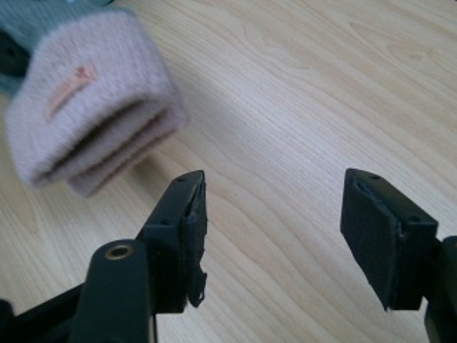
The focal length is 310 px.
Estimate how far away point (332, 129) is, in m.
0.23
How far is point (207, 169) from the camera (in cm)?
22.2
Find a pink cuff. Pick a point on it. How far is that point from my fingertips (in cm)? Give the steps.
Where the fingertips would meet: pixel (272, 189), depth ~ 11.2 cm
Pink cuff: pixel (89, 100), depth ~ 12.9 cm
Ahead = object depth - fingertip depth = 12.9 - 11.2 = 1.7 cm
Right of the fingertips ~ -7.5 cm
Down from the fingertips ~ -3.6 cm
Distance = sqrt(ahead**2 + right**2 + down**2) = sqrt(1.7**2 + (-7.5)**2 + (-3.6)**2) = 8.5 cm
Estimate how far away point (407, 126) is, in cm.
22.0
